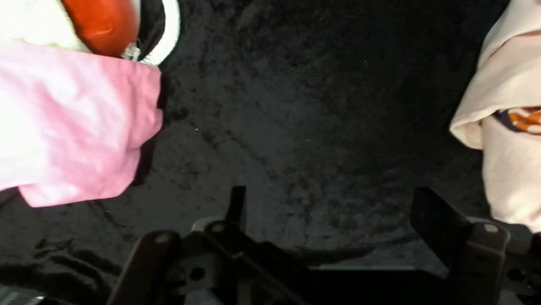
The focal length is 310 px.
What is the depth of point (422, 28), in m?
0.29
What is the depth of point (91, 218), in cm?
39.7
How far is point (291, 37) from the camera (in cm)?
30.6
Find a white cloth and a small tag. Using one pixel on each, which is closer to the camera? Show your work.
White cloth: pixel (504, 88), depth: about 24.5 cm
Small tag: pixel (132, 52), depth: about 32.2 cm
Comparison: 24.5 < 32.2
Closer to the camera: white cloth
